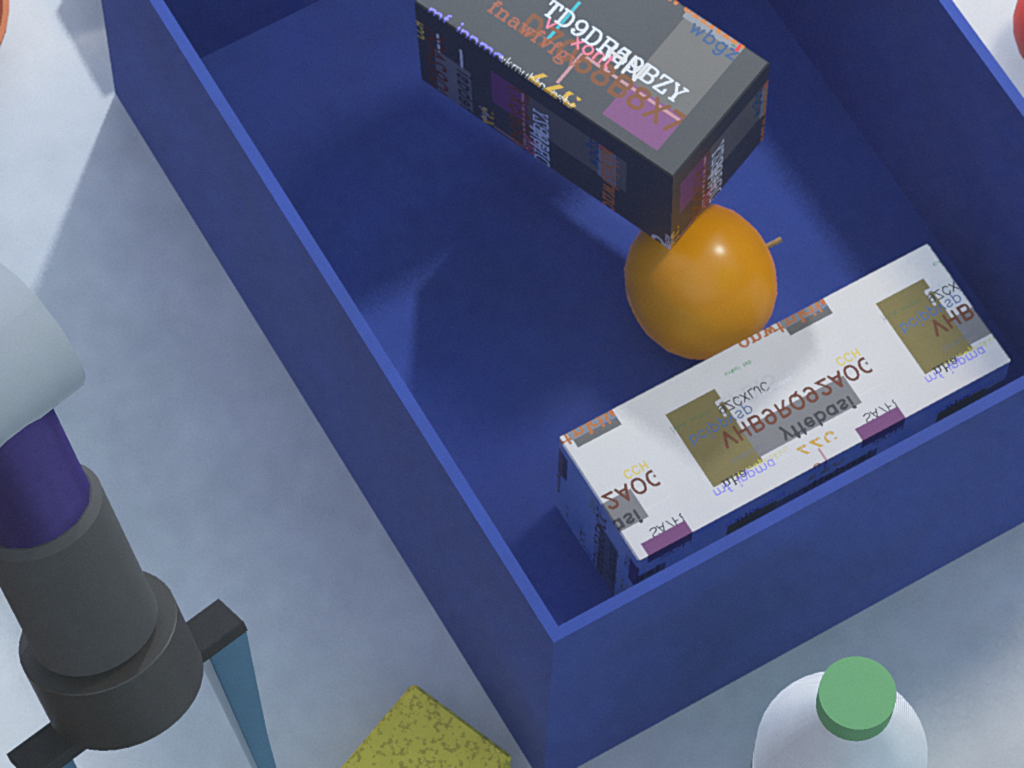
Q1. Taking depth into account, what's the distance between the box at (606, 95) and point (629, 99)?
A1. 0.01 metres.

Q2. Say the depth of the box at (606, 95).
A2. 1.68 metres.

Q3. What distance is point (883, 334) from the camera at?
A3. 1.72 metres.

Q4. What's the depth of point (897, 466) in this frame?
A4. 1.59 metres.

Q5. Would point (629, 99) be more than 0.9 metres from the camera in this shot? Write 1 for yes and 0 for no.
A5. 1

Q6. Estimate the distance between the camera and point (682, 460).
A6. 1.69 metres.

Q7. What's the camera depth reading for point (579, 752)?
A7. 1.69 metres.

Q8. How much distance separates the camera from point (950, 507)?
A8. 1.68 metres.

